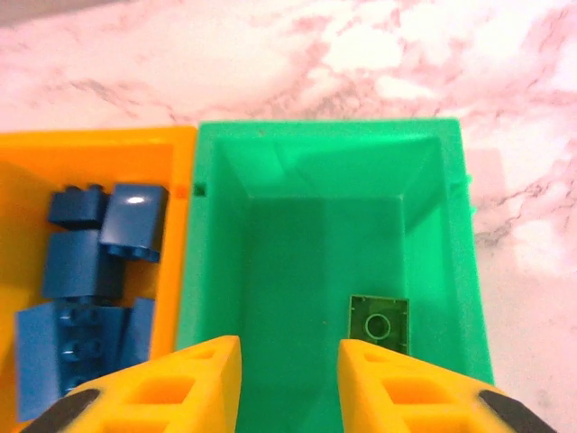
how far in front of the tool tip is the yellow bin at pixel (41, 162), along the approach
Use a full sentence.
The approach depth from the fingertips to the yellow bin at pixel (41, 162) is about 0.115 m.
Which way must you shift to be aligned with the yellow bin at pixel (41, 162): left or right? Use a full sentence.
Compared with the jaws, the yellow bin at pixel (41, 162) is off to the left.
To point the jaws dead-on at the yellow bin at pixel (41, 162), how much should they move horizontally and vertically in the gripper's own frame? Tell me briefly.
Move 0.136 m left and 0.020 m up.
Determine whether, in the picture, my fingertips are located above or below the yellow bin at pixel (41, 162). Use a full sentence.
In the picture, the fingertips are below the yellow bin at pixel (41, 162).
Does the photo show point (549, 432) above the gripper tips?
No.
